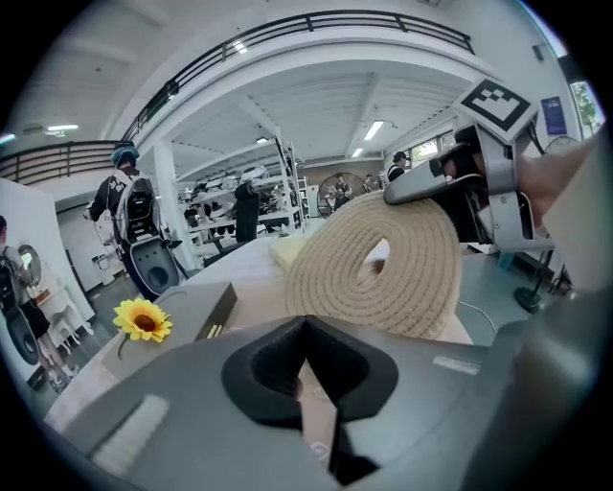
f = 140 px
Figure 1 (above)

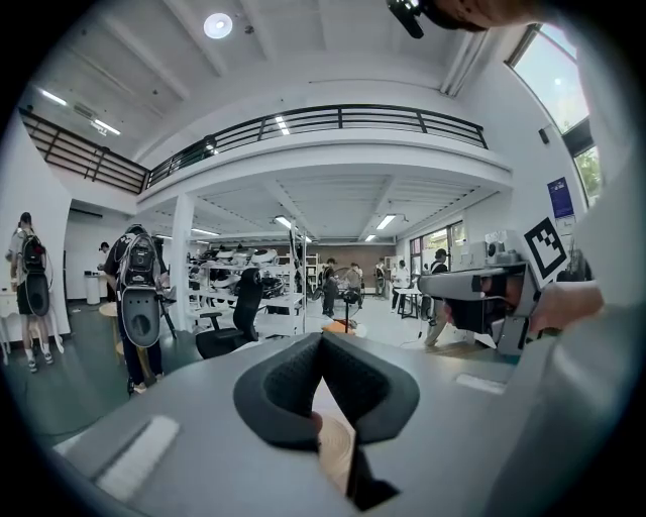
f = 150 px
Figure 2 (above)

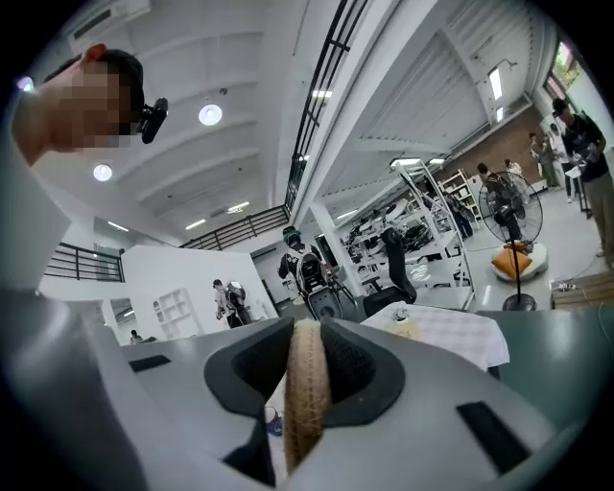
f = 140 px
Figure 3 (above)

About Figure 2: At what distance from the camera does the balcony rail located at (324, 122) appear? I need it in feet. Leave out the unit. 6.0
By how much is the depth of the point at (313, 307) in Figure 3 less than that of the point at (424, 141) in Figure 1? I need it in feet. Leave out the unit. 4.8
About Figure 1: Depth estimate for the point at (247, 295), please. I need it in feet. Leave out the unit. 1.0
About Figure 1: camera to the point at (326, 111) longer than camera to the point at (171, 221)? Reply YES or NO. YES
